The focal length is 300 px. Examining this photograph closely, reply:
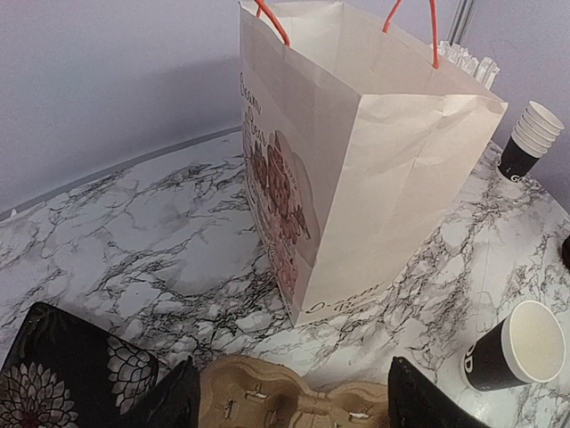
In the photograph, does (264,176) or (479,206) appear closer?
(264,176)

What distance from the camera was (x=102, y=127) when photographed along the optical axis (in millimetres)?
415

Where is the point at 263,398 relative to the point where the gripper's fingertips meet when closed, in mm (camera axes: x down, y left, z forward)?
(123, 28, 169)

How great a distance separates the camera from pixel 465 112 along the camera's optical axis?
0.142 metres

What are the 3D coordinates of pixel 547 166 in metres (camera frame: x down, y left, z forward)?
(-0.141, -0.674, 0.582)

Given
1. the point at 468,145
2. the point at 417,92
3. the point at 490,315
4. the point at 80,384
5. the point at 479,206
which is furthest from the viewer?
the point at 479,206

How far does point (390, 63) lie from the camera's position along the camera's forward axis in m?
0.227

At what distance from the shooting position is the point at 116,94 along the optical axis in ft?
1.276

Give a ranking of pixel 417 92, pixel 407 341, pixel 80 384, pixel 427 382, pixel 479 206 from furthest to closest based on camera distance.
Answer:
pixel 479 206
pixel 407 341
pixel 80 384
pixel 417 92
pixel 427 382

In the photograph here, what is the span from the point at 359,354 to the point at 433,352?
0.095m

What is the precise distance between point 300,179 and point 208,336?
21.4 cm

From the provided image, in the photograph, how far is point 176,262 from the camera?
0.358m

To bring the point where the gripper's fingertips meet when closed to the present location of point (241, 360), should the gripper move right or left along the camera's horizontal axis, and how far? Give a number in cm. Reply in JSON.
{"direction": "left", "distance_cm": 4.6}

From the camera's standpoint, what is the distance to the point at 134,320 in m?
0.304

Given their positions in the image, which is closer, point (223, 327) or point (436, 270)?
point (223, 327)

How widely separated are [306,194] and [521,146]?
0.546m

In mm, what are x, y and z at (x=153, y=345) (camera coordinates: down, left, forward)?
(138, 151, 289)

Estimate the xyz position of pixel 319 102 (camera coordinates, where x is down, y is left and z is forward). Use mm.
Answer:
(-56, -14, 138)

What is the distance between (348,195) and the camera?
0.161 m

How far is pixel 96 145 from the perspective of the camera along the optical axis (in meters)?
0.430

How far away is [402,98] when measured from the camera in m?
0.121

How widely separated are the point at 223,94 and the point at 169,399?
517mm

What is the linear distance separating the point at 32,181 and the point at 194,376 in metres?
0.534

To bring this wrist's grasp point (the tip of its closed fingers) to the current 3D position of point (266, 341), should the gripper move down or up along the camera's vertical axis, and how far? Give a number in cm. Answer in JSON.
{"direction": "down", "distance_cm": 7.9}

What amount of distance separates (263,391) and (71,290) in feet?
0.895

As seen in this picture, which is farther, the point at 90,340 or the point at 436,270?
the point at 436,270

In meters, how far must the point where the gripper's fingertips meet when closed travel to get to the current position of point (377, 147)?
0.108
